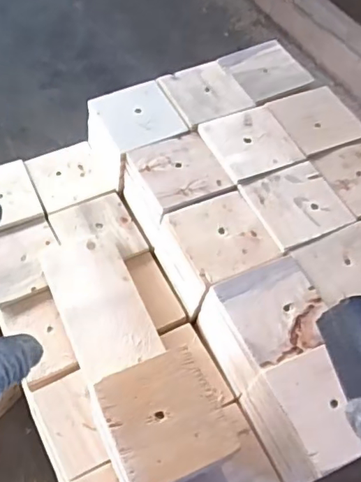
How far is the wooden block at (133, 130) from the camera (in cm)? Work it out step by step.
Endpoints: (93, 154), (169, 100)
Real size ≈ 11.5 cm
Apparent size = sqrt((169 - 93)^2 + (154 - 100)^2) = 93 px
Focal length ≈ 530 px
Depth = focal length * real size / apparent size = 530 * 11.5 / 93 = 65.5 cm
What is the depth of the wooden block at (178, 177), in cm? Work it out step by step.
Endpoints: (124, 195), (212, 154)
Real size ≈ 11.2 cm
Apparent size = sqrt((212 - 124)^2 + (195 - 154)^2) = 97 px
Depth = focal length * real size / apparent size = 530 * 11.2 / 97 = 61.2 cm
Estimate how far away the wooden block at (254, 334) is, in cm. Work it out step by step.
Endpoints: (211, 351), (314, 286)
Real size ≈ 12.0 cm
Apparent size = sqrt((314 - 211)^2 + (351 - 286)^2) = 122 px
Depth = focal length * real size / apparent size = 530 * 12.0 / 122 = 52.1 cm
